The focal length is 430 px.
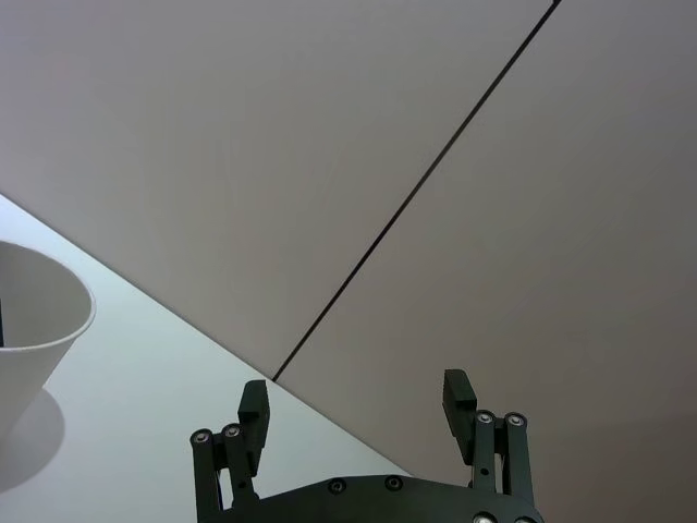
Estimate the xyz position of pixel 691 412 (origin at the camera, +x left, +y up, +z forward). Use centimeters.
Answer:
(-31.8, -13.8, 39.1)

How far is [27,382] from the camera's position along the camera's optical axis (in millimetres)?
219

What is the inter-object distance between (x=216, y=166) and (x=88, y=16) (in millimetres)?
178

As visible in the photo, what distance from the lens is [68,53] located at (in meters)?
0.408

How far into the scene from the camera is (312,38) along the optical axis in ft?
1.202

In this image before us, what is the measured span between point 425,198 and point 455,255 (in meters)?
0.059

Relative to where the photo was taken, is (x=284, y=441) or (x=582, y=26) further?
(x=284, y=441)

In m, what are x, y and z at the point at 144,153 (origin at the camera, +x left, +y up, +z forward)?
(0.199, 0.108, 0.423)

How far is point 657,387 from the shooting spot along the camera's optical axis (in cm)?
39.1

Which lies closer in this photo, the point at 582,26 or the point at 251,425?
the point at 251,425

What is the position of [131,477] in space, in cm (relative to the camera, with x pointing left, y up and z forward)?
(14.9, -15.1, 29.7)

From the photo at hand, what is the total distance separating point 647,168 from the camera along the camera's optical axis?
0.344 m

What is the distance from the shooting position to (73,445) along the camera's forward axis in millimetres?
292

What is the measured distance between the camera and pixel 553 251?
0.376 meters

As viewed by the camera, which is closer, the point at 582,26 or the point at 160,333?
the point at 582,26

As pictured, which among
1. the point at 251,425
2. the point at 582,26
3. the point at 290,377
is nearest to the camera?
the point at 251,425

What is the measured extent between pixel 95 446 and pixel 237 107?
0.980 feet

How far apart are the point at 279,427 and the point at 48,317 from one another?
234mm

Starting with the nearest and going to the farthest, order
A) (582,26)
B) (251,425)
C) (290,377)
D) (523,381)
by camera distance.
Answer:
(251,425), (582,26), (523,381), (290,377)

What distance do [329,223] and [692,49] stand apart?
313mm

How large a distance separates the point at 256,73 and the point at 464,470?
45.1cm

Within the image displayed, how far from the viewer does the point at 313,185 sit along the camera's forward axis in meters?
0.402

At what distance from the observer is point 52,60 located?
41.3 cm
